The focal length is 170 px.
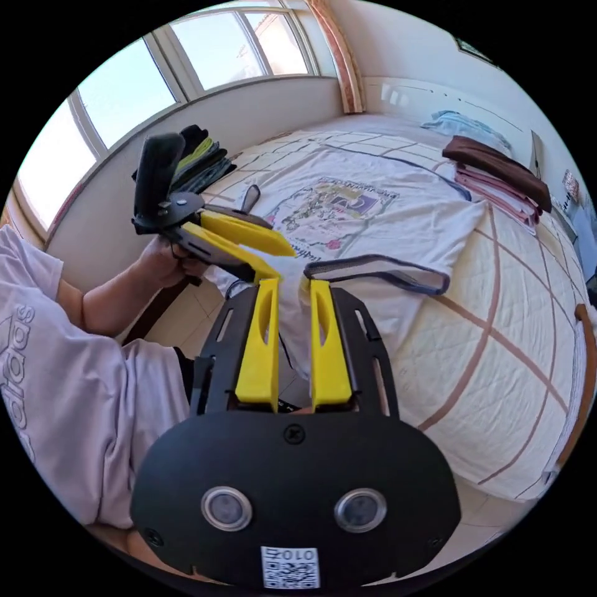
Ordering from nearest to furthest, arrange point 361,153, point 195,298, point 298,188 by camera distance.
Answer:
point 298,188
point 361,153
point 195,298

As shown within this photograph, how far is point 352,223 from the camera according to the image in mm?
248

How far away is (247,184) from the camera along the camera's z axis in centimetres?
44.6

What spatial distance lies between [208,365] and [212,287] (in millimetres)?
1223

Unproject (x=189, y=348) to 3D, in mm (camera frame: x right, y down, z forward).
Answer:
(-691, 274, 950)

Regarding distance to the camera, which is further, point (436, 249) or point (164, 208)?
point (436, 249)

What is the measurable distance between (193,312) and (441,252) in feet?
4.26

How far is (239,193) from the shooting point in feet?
1.39

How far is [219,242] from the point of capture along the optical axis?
13.4cm

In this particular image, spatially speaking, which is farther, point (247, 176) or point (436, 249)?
point (247, 176)

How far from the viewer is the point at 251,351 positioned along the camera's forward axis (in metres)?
0.07

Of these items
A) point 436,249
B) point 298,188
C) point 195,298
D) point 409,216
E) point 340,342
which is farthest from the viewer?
point 195,298

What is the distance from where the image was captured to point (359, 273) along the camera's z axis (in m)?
0.20

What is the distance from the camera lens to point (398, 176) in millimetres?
308

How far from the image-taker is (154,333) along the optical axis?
1.12 meters

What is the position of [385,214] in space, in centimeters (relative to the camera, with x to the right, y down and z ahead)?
(14.0, -14.6, 24.0)

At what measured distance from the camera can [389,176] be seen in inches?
12.39

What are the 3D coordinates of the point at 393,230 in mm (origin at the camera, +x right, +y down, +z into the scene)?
(140, -111, 223)

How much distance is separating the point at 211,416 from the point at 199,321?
1.16m

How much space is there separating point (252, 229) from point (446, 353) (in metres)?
0.24

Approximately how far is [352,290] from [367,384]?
0.15 meters

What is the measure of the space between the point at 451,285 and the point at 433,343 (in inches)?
3.31

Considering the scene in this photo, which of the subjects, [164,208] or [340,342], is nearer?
[340,342]
